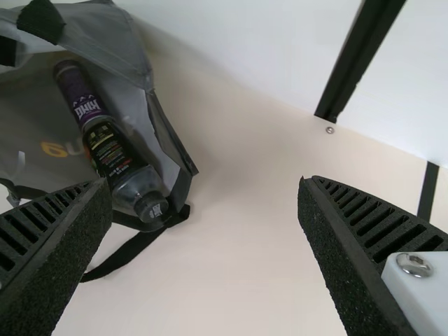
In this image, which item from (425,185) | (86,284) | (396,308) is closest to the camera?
(396,308)

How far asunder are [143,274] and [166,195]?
10.6cm

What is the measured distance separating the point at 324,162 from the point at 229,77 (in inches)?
9.21

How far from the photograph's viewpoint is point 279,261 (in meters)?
0.365

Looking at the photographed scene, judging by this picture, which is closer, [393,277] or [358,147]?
[393,277]

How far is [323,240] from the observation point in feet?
0.296

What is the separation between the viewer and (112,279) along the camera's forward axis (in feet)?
1.156

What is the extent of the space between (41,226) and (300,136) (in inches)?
16.93

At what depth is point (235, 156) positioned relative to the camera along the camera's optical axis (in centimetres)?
44.4

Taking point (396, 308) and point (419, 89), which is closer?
point (396, 308)

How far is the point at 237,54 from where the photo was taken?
0.466 meters

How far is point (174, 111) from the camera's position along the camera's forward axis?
488 mm

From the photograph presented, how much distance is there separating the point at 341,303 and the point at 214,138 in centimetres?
39.9

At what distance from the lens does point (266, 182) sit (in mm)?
422

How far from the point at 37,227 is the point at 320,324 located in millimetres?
348

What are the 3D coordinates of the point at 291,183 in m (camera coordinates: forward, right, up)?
(0.422, 0.103, -0.025)

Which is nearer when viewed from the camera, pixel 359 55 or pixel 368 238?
pixel 368 238

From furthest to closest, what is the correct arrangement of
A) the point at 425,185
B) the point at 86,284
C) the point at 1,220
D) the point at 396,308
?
the point at 425,185 > the point at 86,284 > the point at 1,220 > the point at 396,308

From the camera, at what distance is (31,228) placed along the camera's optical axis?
0.079 metres

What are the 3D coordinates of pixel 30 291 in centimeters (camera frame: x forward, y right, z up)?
(6.3, -4.5, -2.9)

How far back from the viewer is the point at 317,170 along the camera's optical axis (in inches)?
17.05

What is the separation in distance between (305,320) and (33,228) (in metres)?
0.340

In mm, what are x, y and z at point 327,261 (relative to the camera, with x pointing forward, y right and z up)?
(86, 32, -30)
